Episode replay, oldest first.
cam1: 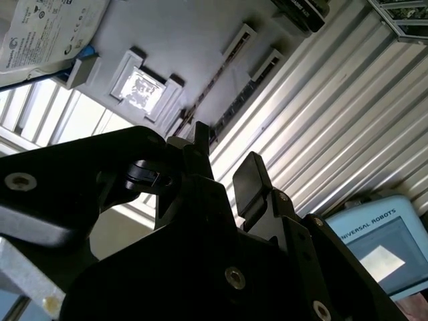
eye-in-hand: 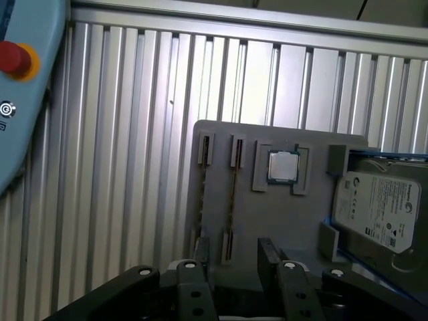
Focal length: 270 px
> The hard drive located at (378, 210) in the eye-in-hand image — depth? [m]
0.226 meters
